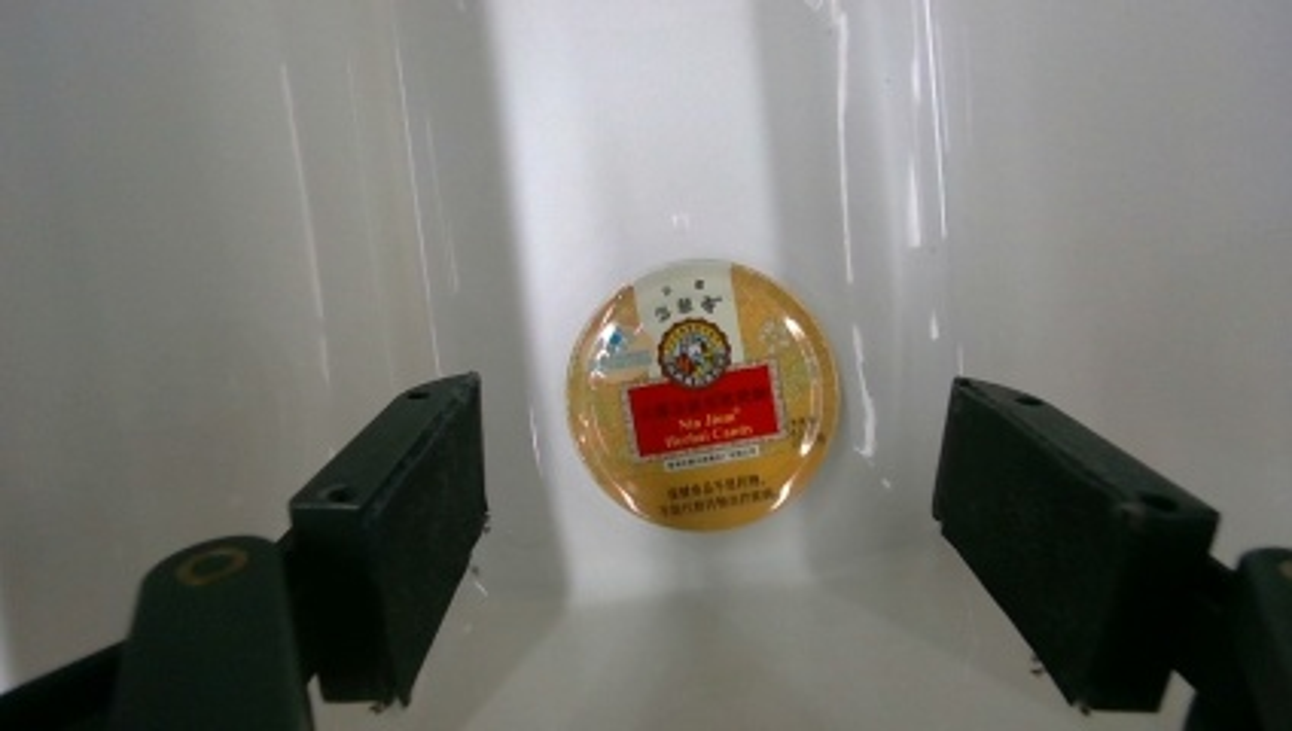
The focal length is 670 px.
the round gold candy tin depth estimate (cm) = 17
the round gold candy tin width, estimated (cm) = 7
